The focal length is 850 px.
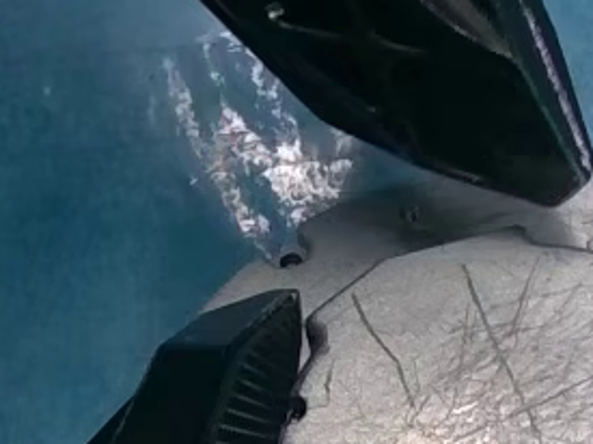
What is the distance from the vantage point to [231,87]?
181 mm

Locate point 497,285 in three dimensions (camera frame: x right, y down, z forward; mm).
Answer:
(23, 7, 96)

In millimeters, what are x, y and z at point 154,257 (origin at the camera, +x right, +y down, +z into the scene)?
(-25, 6, 158)

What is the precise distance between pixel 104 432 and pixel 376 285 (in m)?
0.037

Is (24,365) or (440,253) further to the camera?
(24,365)

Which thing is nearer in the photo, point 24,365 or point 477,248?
point 477,248

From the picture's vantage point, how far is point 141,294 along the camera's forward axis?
0.154 m

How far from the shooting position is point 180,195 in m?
0.166

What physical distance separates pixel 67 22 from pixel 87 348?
0.254 feet

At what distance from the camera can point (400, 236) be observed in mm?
113

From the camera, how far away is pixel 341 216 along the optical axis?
0.391ft

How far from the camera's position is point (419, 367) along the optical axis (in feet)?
0.300

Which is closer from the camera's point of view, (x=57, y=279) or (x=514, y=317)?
(x=514, y=317)

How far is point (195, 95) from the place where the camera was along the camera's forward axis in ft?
0.589

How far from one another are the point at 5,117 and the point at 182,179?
3.9cm

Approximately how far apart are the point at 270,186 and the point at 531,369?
0.086 meters

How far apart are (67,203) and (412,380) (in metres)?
0.094

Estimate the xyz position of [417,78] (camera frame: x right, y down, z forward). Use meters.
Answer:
(0.013, -0.016, 0.092)

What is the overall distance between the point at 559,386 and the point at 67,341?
0.297 ft

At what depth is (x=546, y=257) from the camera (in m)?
0.098

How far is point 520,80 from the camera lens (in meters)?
0.087
